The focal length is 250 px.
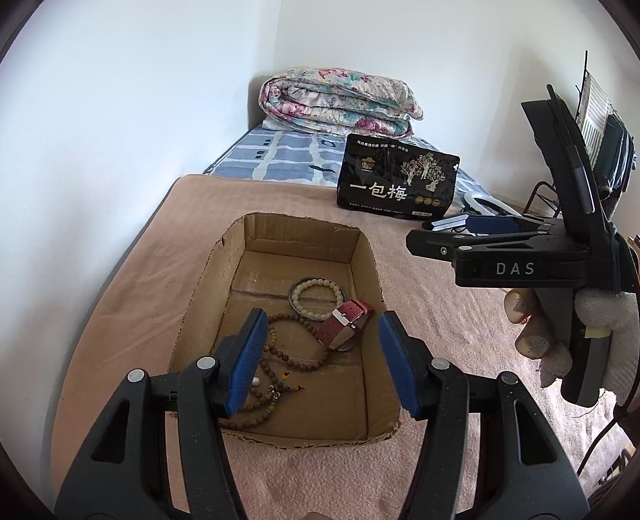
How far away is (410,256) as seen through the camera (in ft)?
1.298

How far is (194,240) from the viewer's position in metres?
0.351

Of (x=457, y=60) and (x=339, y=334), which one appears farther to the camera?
(x=457, y=60)

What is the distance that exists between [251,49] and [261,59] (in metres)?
0.203

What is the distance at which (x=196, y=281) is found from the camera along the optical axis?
0.959 feet

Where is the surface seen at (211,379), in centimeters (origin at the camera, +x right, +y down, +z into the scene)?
(-3.5, 3.9, 6.9)

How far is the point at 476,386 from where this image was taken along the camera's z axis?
6.6 centimetres

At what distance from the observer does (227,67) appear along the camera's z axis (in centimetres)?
55.5

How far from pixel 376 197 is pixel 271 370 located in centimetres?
36.8

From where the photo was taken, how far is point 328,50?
107.4 centimetres

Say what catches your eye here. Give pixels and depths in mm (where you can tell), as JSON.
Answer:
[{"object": "long brown bead necklace", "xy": [280, 360]}, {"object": "pale bead bracelet", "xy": [317, 298]}, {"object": "red strap", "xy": [344, 325], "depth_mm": 216}, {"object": "open cardboard box", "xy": [207, 287], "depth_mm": 231}, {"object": "folded floral quilt", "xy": [341, 101], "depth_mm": 918}, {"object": "black snack bag", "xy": [397, 178], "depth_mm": 440}]

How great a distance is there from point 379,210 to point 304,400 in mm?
385

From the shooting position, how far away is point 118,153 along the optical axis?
253 millimetres

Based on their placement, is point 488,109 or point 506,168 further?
point 506,168

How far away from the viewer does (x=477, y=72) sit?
3.521 feet

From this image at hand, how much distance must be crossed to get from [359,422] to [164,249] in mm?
342

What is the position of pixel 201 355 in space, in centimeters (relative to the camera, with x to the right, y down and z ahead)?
(-10.9, 8.8, 20.0)

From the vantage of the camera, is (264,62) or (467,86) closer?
(264,62)
